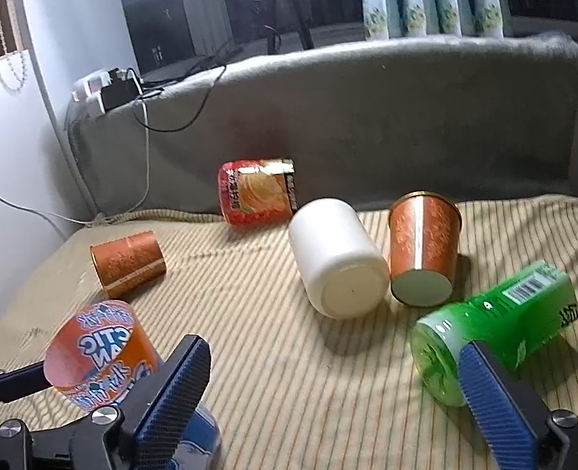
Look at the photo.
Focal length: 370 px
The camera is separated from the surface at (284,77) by 443 millimetres.
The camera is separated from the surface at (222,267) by 426 millimetres.
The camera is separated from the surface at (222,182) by 452 millimetres.
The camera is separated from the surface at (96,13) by 669 millimetres.
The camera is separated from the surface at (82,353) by 182 millimetres.
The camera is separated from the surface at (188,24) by 1102 millimetres.
